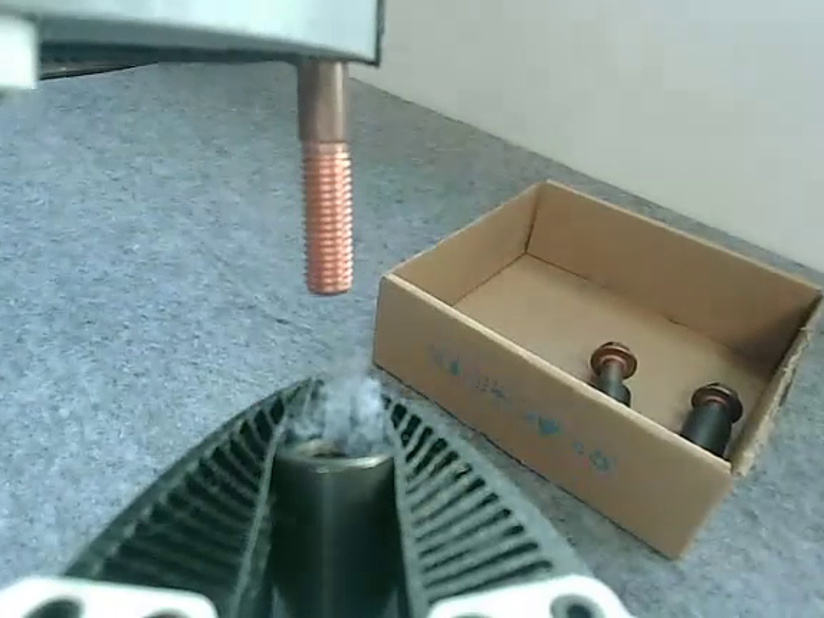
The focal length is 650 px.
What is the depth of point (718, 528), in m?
0.25
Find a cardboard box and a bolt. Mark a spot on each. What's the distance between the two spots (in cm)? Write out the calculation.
Cardboard box: pixel (683, 295), depth ~ 34.2 cm
Bolt: pixel (613, 362), depth ~ 29.7 cm
Difference across the image ~ 6.0 cm
Depth difference = 34.2 - 29.7 = 4.5 cm
Distance = sqrt(difference across the image**2 + depth difference**2) = sqrt(6.0**2 + 4.5**2) = 7.5 cm
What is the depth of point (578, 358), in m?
0.32
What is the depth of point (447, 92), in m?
0.58
